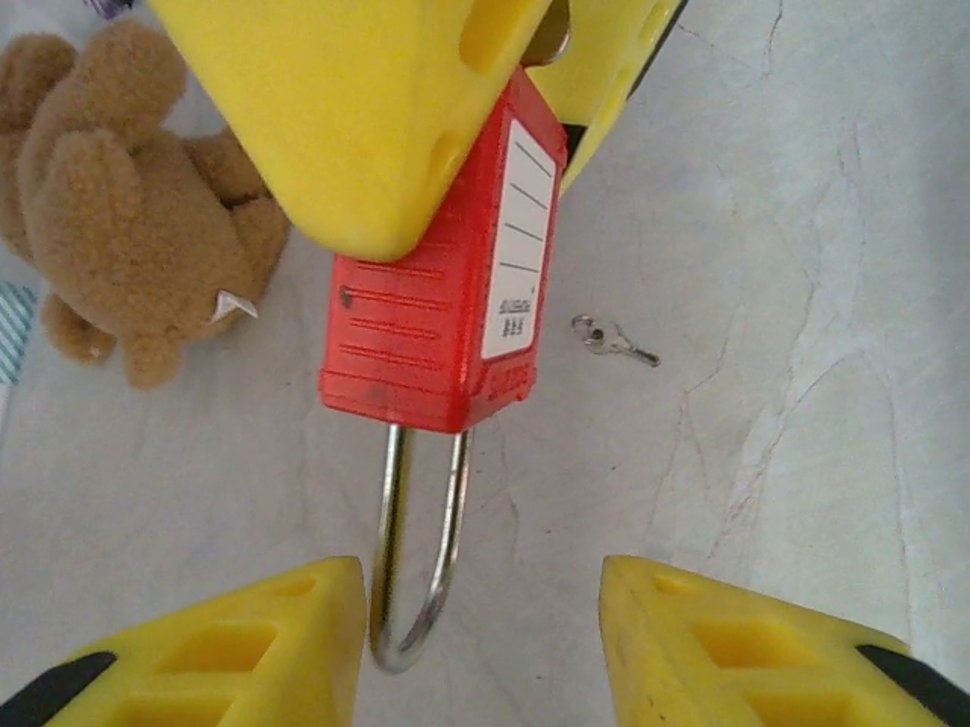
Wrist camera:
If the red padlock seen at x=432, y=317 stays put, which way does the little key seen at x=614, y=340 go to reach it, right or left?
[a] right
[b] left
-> b
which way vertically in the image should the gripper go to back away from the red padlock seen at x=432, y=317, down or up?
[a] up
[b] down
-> b
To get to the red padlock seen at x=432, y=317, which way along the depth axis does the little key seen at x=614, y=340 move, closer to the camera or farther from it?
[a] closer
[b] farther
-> a
